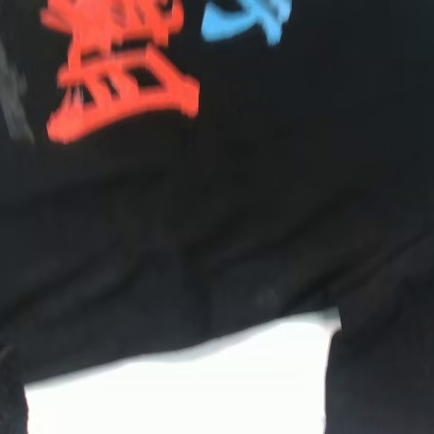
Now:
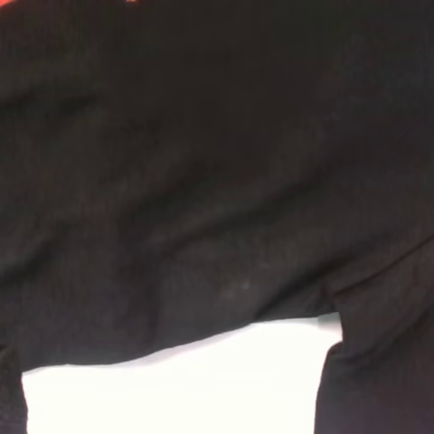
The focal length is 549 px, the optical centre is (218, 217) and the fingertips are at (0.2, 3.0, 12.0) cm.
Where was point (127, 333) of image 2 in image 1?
[188, 328]
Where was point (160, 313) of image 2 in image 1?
[210, 312]
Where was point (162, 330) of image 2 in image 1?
[212, 326]
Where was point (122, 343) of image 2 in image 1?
[184, 336]
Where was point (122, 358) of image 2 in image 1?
[184, 347]
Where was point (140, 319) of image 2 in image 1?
[197, 319]
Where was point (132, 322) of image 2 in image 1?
[191, 321]
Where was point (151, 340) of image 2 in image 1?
[204, 333]
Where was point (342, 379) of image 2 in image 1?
[343, 358]
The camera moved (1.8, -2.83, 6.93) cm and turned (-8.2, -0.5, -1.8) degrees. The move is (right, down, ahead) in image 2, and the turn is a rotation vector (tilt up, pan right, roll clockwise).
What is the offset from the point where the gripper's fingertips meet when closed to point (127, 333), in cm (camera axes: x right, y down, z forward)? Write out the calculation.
In image 1: (188, 328)
Lens distortion: small
Corrected for the turn = (188, 328) rotated by (8.2, 0.5, 1.8) degrees = (191, 247)
Parallax in y = 247 - 333 = -86 px
Pixels from centre = 247 - 217 = 30 px
Depth = (focal length * move down - pixels from centre * move ahead) / parallax = (549 * (-2.83) - 30 * 6.93) / (-86) = (-1553.67 - 207.9) / (-86) = -1761.57 / (-86) = 20.5 cm
Right of the camera = (x - centre x) * depth / focal length = (127 - 218) * 20.5 / 549 = -3.4 cm
Down from the camera = (y - centre y) * depth / focal length = (333 - 217) * 20.5 / 549 = 4.3 cm
From the fingertips = (right, down, depth) - fingertips = (-3.4, 4.3, 20.5) - (0.2, 3.0, 12.0) = (-3.6, 1.3, 8.5) cm
Between the fingers? no
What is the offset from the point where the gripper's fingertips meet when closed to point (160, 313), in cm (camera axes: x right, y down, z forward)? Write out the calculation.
In image 1: (210, 312)
Lens distortion: small
Corrected for the turn = (210, 312) rotated by (8.2, 0.5, 1.8) degrees = (213, 232)
Parallax in y = 232 - 313 = -81 px
Pixels from centre = 232 - 217 = 15 px
Depth = (focal length * move down - pixels from centre * move ahead) / parallax = (549 * (-2.83) - 15 * 6.93) / (-81) = (-1553.67 - 103.95) / (-81) = -1657.62 / (-81) = 20.5 cm
Right of the camera = (x - centre x) * depth / focal length = (160 - 218) * 20.5 / 549 = -2.2 cm
Down from the camera = (y - centre y) * depth / focal length = (313 - 217) * 20.5 / 549 = 3.6 cm
From the fingertips = (right, down, depth) - fingertips = (-2.2, 3.6, 20.5) - (0.2, 3.0, 12.0) = (-2.4, 0.6, 8.5) cm
Between the fingers? no
